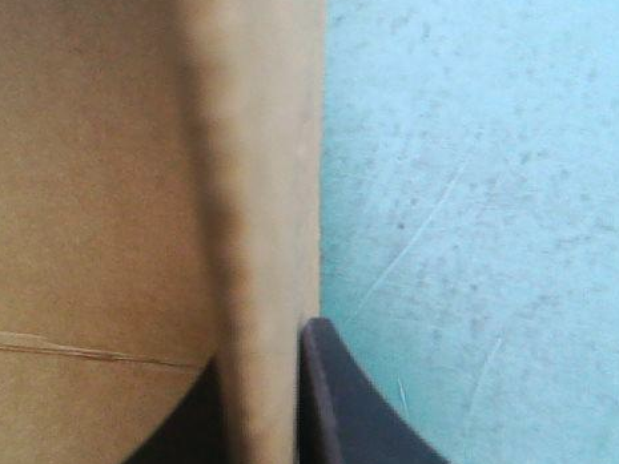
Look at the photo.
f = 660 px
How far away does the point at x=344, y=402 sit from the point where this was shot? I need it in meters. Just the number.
0.091
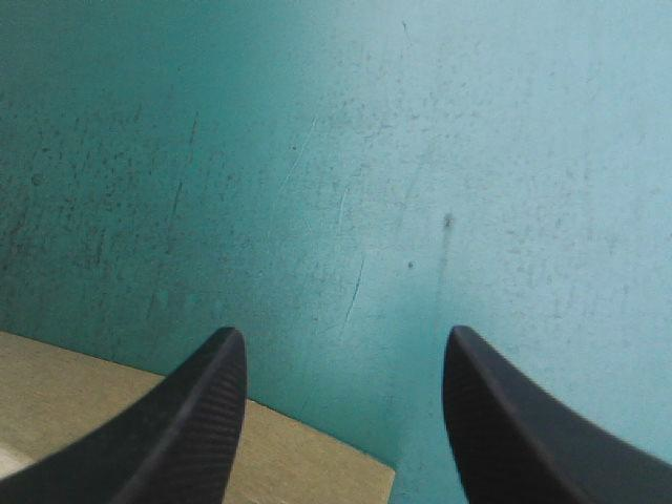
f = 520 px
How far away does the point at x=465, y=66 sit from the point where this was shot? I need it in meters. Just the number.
0.355
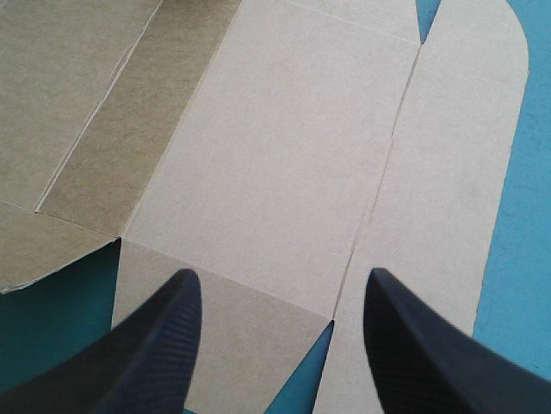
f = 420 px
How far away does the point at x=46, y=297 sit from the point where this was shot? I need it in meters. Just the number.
0.348
